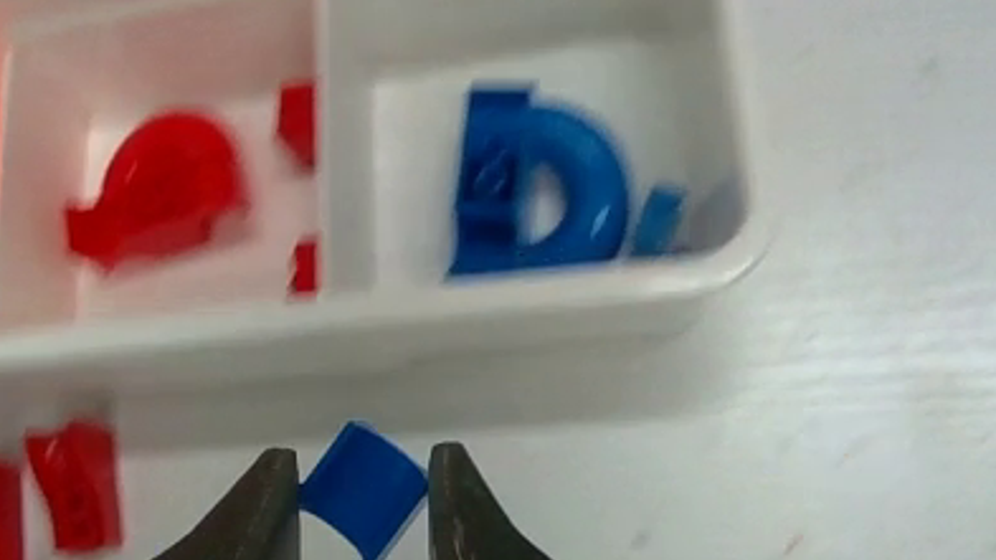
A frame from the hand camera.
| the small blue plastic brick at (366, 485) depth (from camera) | 6.1 inches. |
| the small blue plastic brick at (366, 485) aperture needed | 0.7 inches. |
